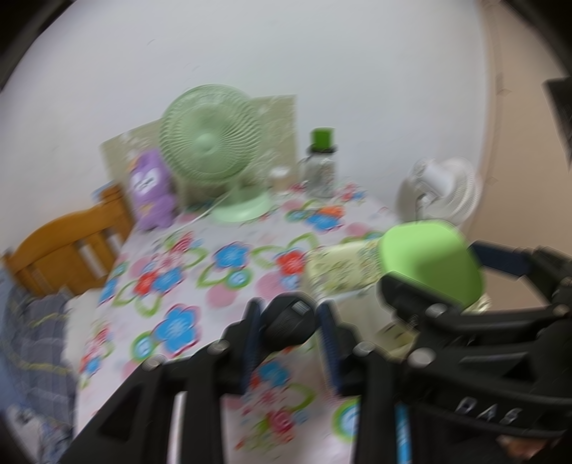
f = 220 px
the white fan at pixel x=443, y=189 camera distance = 621 millimeters
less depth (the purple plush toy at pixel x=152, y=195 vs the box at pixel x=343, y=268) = the box
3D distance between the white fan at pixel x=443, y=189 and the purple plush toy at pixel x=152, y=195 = 920 millimeters
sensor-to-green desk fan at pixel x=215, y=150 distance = 367 millimeters
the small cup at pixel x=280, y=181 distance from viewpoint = 585 millimeters
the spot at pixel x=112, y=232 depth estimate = 573 millimeters
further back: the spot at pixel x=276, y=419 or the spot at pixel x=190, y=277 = the spot at pixel x=190, y=277
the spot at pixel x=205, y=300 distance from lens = 339 millimeters
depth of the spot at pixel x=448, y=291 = 114 millimeters
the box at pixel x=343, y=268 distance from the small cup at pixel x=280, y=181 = 380 millimeters
